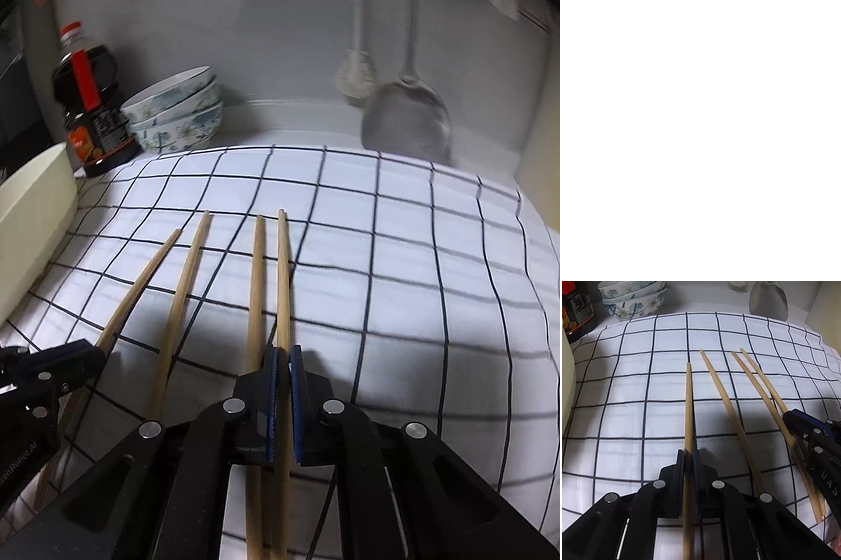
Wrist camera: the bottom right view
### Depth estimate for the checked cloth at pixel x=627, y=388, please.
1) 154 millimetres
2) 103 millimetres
1

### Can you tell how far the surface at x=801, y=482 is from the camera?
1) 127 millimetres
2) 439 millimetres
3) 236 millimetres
1

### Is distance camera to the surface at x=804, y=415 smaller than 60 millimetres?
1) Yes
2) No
2

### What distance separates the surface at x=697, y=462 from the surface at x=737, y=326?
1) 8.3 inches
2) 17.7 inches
1

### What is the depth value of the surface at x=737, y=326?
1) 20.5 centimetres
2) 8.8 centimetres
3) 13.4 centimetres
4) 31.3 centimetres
1

